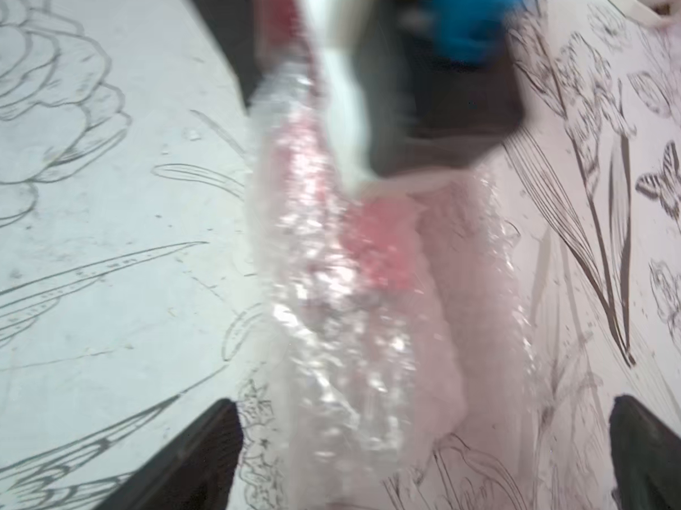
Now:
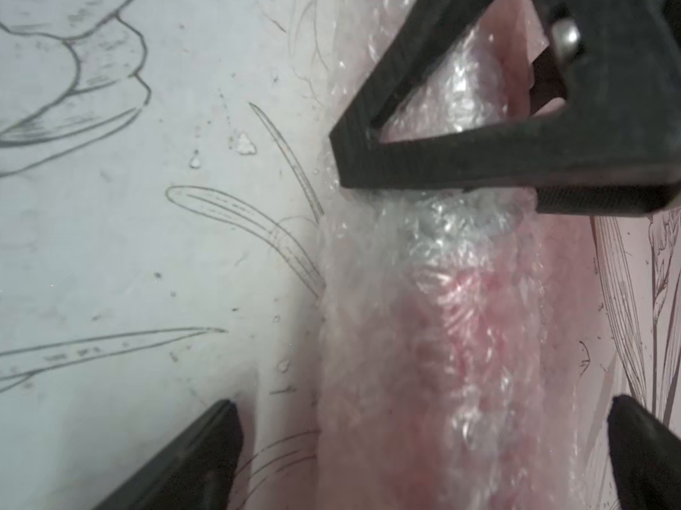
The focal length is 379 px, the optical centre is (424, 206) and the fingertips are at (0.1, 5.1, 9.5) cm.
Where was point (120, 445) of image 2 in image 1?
[159, 308]
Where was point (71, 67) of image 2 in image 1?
[84, 116]
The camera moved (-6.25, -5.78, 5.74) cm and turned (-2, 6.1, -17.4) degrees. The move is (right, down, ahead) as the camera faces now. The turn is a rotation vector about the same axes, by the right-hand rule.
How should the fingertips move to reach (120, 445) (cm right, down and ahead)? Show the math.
Same point in image 1: (159, 308)
Lens distortion: small
With the camera's turn undone = (159, 308) rotated by (2, -6.1, 17.4) degrees = (77, 206)
Parallax in y = 206 - 445 = -239 px
Pixels from centre = 206 - 206 = 0 px
Depth = (focal length × move down - pixels from centre × move ahead) / parallax = (379 × (-5.78) - 0 × 5.74) / (-239) = (-2190.62 - 0) / (-239) = -2190.62 / (-239) = 9.2 cm
Right of the camera ≈ -7.4 cm
Down from the camera ≈ 5.4 cm
Offset = (right, down, depth) - fingertips = (-7.4, 5.4, 9.2) - (0.1, 5.1, 9.5) = (-7.5, 0.3, -0.3) cm
Between the fingers? no
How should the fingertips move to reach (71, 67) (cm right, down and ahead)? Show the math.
Same point in image 1: (84, 116)
Lens distortion: small
With the camera's turn undone = (84, 116) rotated by (2, -6.1, 17.4) degrees = (50, -25)
Parallax in y = -25 - 67 = -92 px
Pixels from centre = -25 - 206 = -231 px
Depth = (focal length × move down - pixels from centre × move ahead) / parallax = (379 × (-5.78) - (-231) × 5.74) / (-92) = (-2190.62 - (-1325.94)) / (-92) = -864.68 / (-92) = 9.4 cm
Right of the camera ≈ -8.8 cm
Down from the camera ≈ -3.2 cm
Offset = (right, down, depth) - fingertips = (-8.8, -3.2, 9.4) - (0.1, 5.1, 9.5) = (-8.9, -8.3, -0.1) cm
Between the fingers? no
